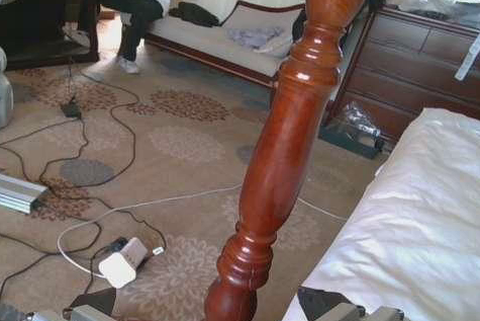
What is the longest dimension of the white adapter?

About 0.17 m

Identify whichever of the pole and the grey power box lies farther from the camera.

The grey power box

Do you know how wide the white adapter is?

About 0.09 m

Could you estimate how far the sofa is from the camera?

About 3.10 m

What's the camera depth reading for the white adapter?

About 1.24 m

